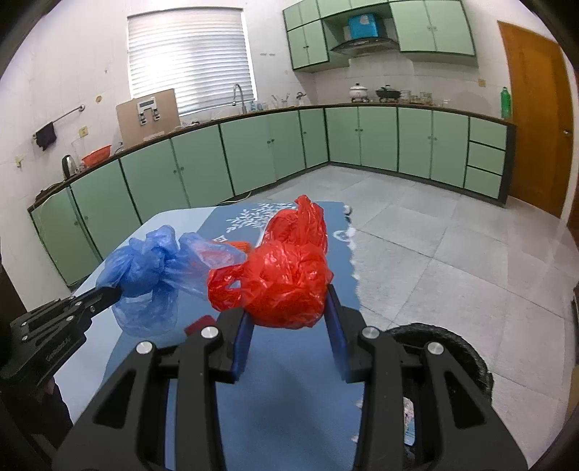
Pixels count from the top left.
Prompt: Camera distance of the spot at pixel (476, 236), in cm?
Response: Approx. 106.7 cm

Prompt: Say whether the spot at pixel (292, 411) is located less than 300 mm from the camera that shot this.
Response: Yes

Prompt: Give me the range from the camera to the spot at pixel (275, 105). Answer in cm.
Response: Approx. 243.6 cm

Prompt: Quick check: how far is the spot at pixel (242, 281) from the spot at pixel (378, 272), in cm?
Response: Approx. 101.1 cm

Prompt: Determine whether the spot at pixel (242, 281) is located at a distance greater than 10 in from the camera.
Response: No

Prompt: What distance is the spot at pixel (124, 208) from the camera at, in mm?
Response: Approx. 1311 mm

